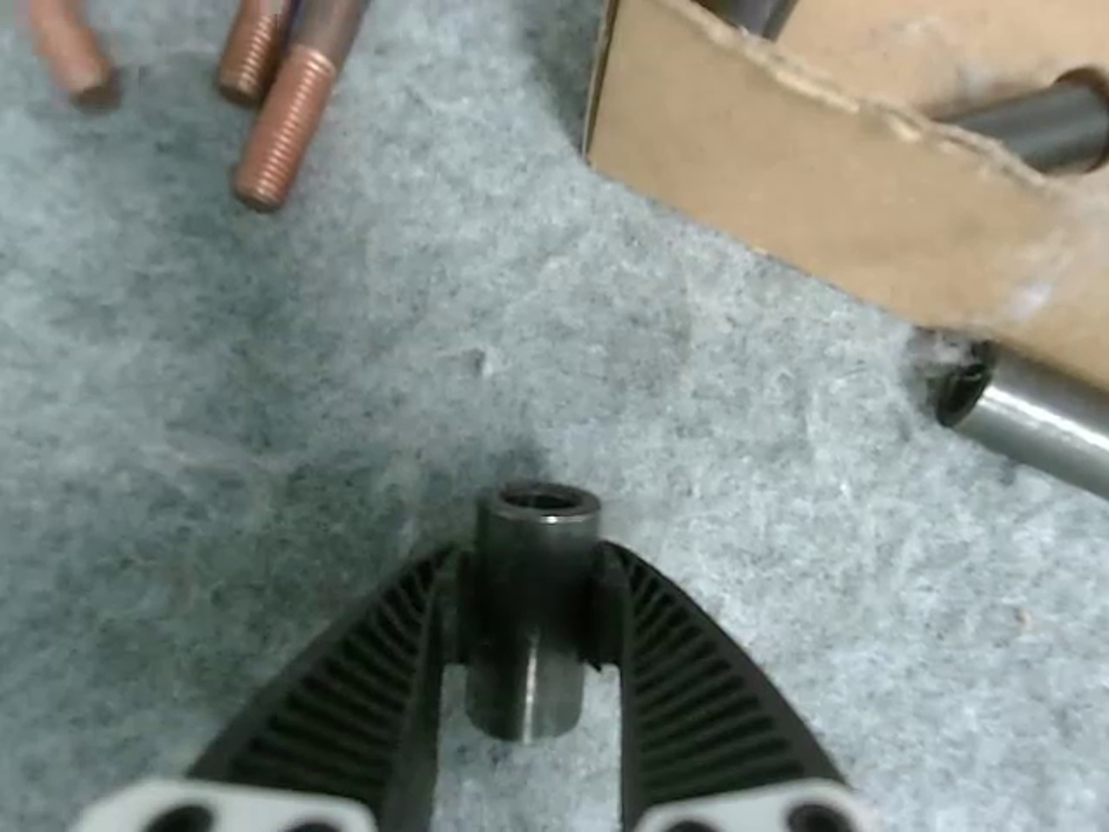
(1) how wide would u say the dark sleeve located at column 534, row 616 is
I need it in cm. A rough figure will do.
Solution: 2 centimeters
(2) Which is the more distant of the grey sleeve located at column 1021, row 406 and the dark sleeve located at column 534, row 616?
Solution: The grey sleeve
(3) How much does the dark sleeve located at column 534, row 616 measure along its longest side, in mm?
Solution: 38 millimeters
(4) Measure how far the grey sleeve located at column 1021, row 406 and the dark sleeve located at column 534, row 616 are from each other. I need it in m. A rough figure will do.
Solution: 0.10 meters
